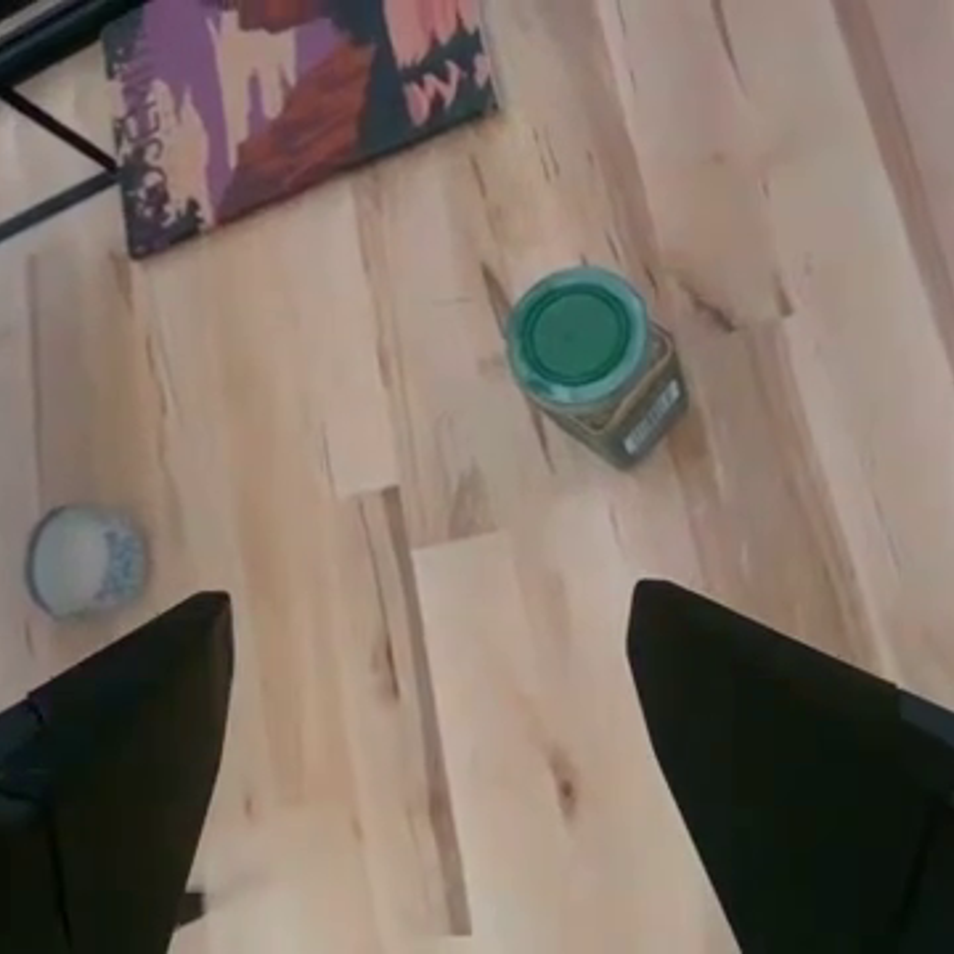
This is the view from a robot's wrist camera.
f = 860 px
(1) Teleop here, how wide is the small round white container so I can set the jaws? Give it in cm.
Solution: 6.6 centimetres.
